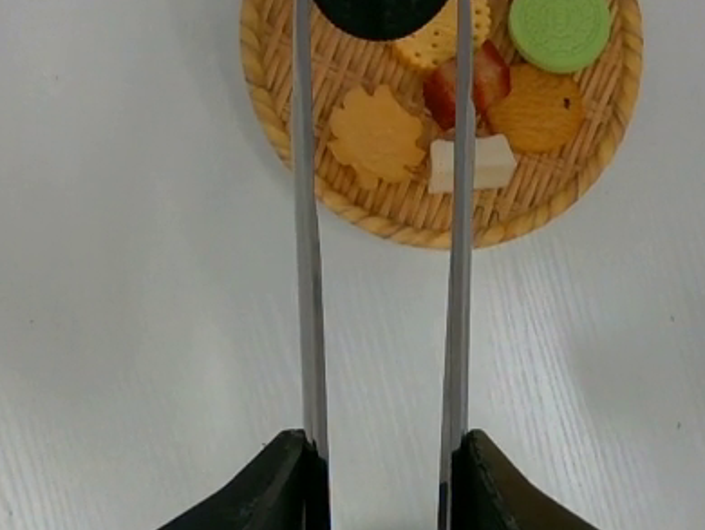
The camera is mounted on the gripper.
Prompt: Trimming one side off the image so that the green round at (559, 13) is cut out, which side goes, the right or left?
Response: right

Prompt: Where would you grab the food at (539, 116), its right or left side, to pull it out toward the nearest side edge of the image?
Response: right

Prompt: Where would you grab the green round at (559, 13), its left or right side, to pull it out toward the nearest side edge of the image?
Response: right

